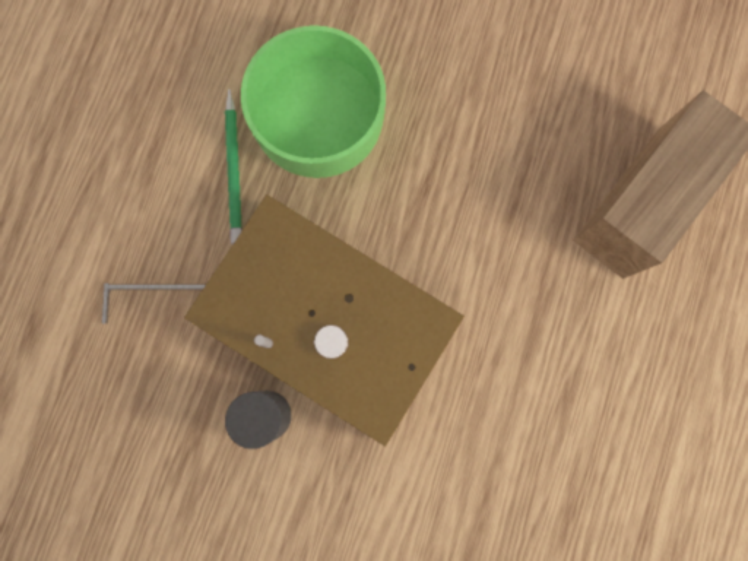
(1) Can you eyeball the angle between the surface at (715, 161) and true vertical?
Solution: 90°
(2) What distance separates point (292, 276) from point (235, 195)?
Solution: 3.7 inches
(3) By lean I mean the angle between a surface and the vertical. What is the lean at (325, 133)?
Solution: 90°
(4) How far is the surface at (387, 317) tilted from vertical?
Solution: 90°
